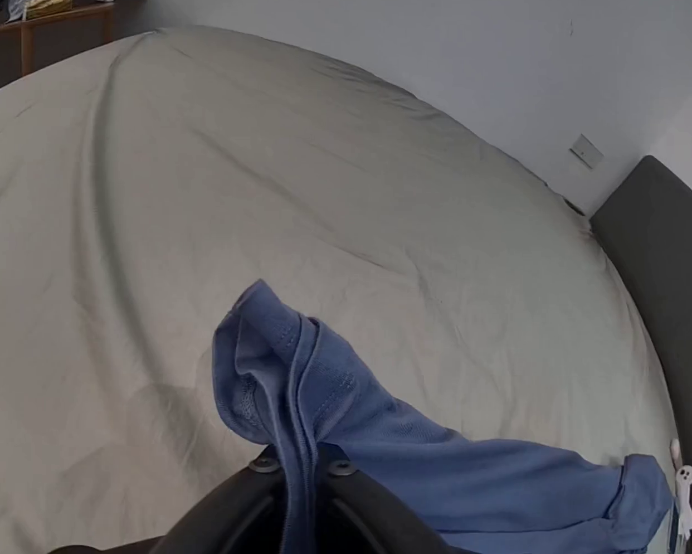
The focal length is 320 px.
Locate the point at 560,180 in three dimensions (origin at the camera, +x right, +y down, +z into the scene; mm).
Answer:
(997, -461, 1230)

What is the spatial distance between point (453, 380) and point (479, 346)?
72mm

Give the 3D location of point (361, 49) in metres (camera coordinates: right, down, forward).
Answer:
(0.081, -0.870, 1.026)

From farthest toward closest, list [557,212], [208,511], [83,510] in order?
[557,212] → [83,510] → [208,511]

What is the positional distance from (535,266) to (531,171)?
3.090ft

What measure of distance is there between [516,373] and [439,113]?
3.540 ft

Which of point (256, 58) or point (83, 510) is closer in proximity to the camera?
point (83, 510)

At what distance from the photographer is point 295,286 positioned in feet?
0.916

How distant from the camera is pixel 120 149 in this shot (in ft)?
1.003

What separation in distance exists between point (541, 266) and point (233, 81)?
0.739 meters

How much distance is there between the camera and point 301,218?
344mm

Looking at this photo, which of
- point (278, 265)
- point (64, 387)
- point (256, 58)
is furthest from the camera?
point (256, 58)

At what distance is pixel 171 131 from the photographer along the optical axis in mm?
366

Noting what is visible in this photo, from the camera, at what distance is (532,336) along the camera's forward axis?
398 mm

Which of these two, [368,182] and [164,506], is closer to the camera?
[164,506]

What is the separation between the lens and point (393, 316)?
0.305m

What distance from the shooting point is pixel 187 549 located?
41 mm

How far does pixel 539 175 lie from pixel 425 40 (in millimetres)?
749

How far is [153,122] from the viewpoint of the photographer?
366 millimetres

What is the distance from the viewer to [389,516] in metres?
0.061

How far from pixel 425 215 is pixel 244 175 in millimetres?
267

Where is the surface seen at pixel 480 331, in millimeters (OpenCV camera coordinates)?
(160, 61, 352)
